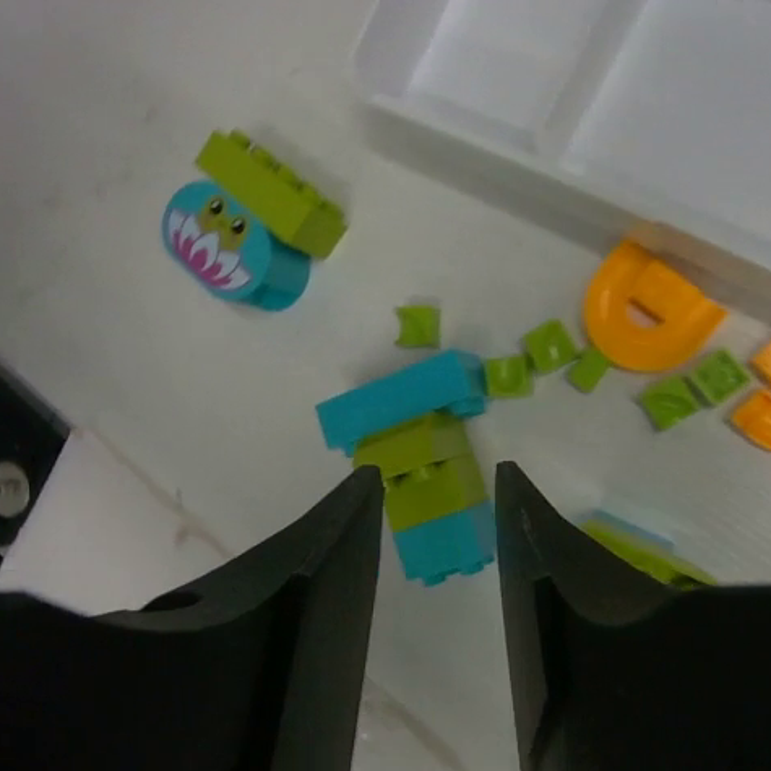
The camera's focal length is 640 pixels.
If the robot exchanged the positions of the lime square brick at column 549, row 344 and the lime green brick at column 304, row 219, would the lime green brick at column 304, row 219 appear on the left or right of the lime square brick at column 549, row 344? Answer: right
If a tool sweeps the lime square brick at column 549, row 344 rightward in the camera image, does the lime square brick at column 549, row 344 get closer to the lime green brick at column 304, row 219? Answer: no
If the image were displayed upside down on a monitor, which of the lime square brick at column 549, row 344 or the lime green brick at column 304, row 219 would a viewer see further up the screen? Answer: the lime square brick
